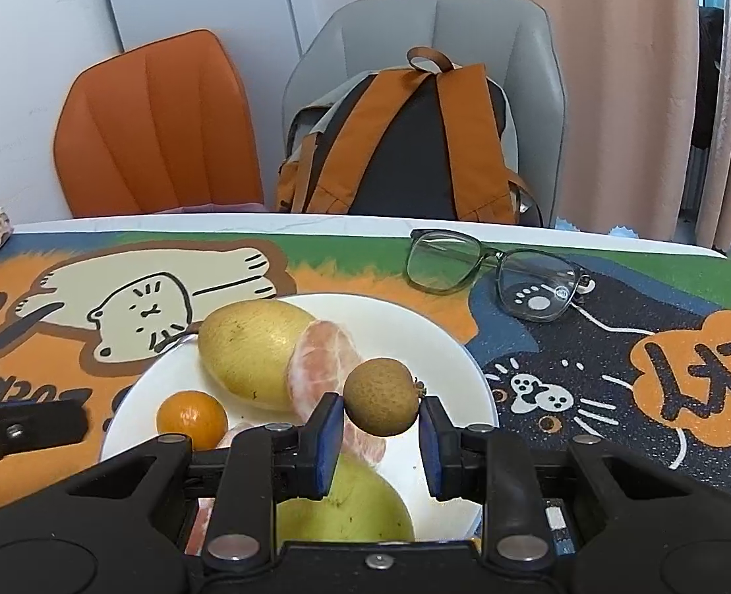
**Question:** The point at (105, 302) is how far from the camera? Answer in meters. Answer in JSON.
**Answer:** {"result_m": 0.413}

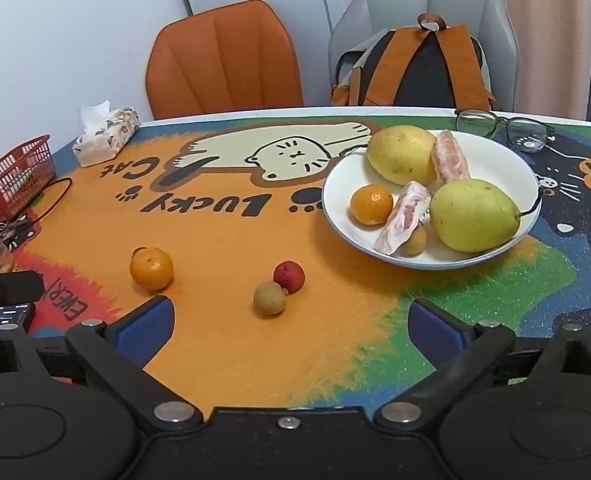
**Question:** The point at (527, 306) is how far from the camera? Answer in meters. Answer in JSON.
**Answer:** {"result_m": 0.261}

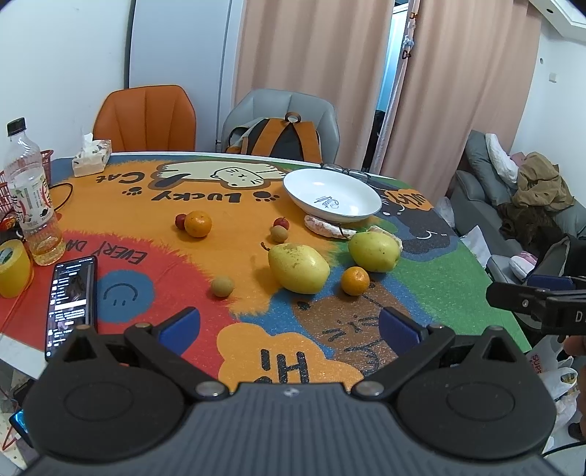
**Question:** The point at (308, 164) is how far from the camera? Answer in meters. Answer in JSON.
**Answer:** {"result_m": 0.745}

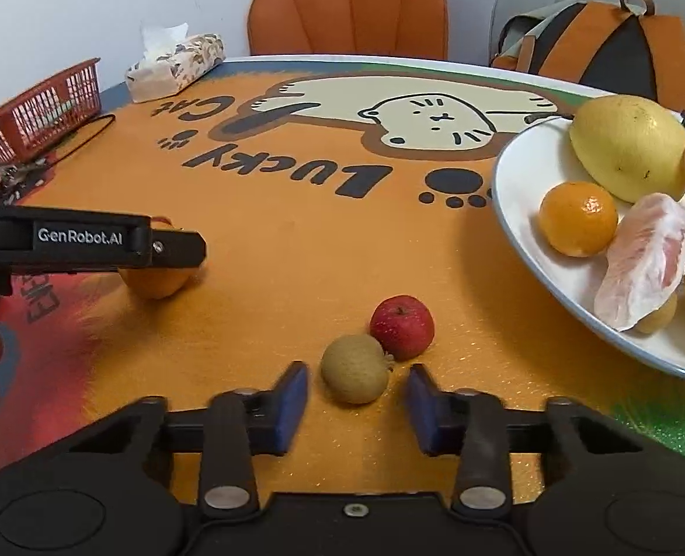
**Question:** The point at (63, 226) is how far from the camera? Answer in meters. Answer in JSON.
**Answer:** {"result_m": 0.121}

